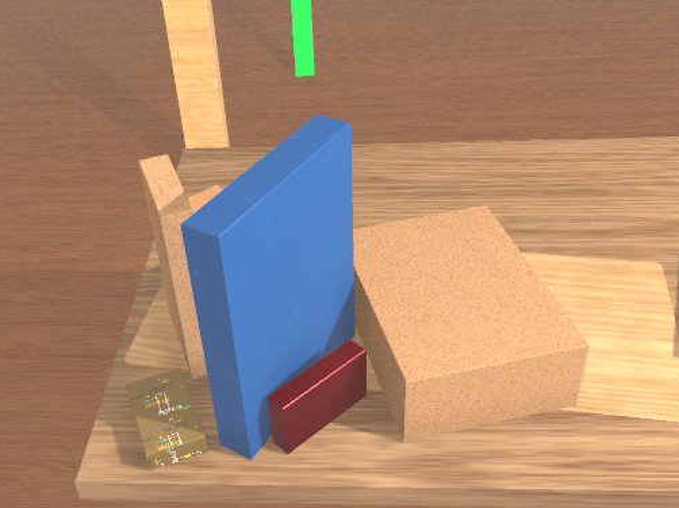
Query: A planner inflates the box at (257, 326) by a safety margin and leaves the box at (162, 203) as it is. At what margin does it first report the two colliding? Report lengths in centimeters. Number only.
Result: 5.8
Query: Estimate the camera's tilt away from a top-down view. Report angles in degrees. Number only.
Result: 53
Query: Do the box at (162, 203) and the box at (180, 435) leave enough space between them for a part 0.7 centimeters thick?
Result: yes
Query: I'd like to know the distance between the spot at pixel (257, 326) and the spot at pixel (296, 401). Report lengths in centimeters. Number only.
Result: 8.5
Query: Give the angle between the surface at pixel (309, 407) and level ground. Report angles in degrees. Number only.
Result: 90
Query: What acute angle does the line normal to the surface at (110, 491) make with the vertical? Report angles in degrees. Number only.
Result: 90
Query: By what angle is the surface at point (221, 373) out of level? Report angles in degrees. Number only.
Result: 90
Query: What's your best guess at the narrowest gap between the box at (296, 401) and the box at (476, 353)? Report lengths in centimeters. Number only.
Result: 1.6
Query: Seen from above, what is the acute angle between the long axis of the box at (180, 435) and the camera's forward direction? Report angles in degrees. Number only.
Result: 21
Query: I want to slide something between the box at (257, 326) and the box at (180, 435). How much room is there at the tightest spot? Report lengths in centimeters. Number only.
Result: 1.3
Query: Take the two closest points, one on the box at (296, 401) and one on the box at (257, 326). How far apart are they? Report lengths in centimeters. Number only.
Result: 0.5
